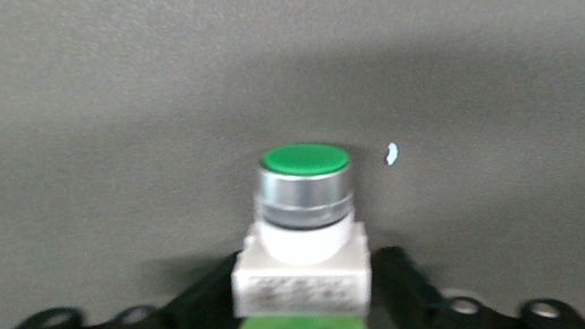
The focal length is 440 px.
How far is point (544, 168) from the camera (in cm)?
14.6
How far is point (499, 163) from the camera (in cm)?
14.5
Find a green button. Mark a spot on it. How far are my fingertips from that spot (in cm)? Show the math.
Where the fingertips would meet: pixel (319, 283), depth ≈ 16.4 cm
Green button: pixel (294, 159), depth ≈ 12.4 cm
Ahead = object depth − fingertip depth = 12.4 − 16.4 = -4.0 cm
Right of the fingertips ≈ -0.5 cm
Down from the fingertips ≈ -5.1 cm
Straight-line distance = √(ahead² + right² + down²) = √((-4.0)² + (-0.5)² + (-5.1)²) = 6.5 cm
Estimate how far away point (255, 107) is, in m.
0.136
